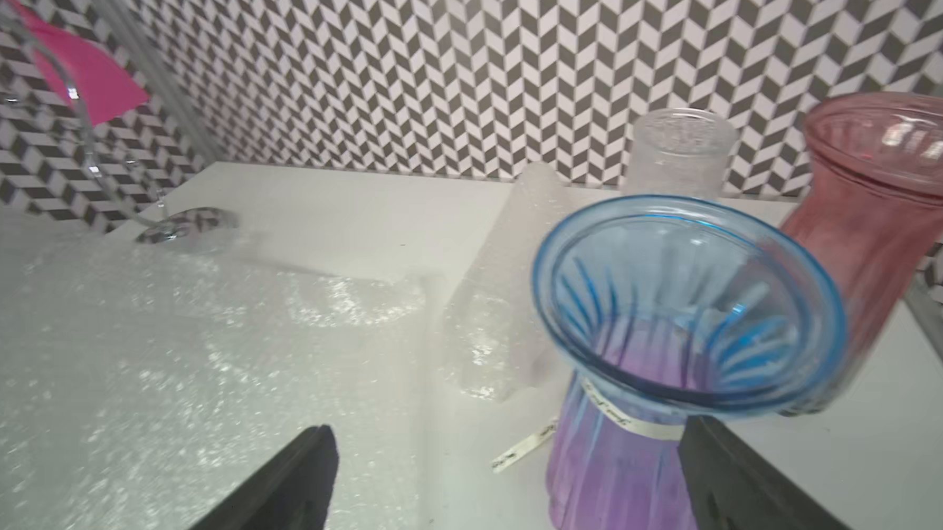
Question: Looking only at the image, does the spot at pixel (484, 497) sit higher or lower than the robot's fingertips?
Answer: lower

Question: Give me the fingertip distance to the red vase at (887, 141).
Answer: 29.4 cm

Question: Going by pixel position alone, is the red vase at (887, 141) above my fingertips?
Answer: yes

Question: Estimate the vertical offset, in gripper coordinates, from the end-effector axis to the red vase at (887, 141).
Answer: up 4.0 cm

